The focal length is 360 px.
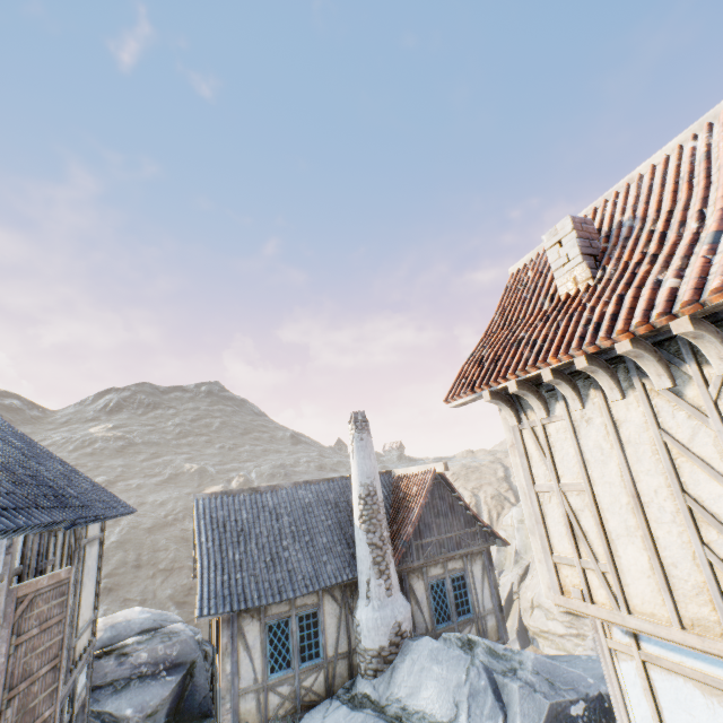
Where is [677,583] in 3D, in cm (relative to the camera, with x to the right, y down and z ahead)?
(315, 222, 361)

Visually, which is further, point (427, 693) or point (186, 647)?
point (186, 647)

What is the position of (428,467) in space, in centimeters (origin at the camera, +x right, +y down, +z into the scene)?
(246, 386, 1323)

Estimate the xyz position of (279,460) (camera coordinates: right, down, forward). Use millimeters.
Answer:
(-17672, 21328, 78000)

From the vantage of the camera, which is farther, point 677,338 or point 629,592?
point 629,592

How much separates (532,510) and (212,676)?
1158 cm

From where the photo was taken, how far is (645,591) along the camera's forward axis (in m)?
3.88

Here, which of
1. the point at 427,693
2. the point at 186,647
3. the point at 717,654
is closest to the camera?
the point at 717,654

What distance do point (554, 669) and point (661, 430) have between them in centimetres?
779

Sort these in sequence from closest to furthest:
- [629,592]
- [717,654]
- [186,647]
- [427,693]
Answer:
[717,654]
[629,592]
[427,693]
[186,647]

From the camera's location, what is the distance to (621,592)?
13.4 ft

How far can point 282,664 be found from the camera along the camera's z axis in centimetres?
998

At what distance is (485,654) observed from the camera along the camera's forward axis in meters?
9.02

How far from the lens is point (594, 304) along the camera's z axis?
446cm

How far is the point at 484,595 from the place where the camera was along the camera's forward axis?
1255 centimetres

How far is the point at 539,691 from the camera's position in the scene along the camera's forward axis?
7.69m

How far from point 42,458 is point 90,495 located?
170 centimetres

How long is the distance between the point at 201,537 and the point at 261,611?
9.24 feet

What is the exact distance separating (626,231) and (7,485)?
8.08 metres

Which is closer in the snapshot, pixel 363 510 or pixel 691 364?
pixel 691 364

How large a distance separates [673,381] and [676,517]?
1.37 meters

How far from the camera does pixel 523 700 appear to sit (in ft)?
24.9

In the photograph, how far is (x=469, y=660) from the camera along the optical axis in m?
8.70
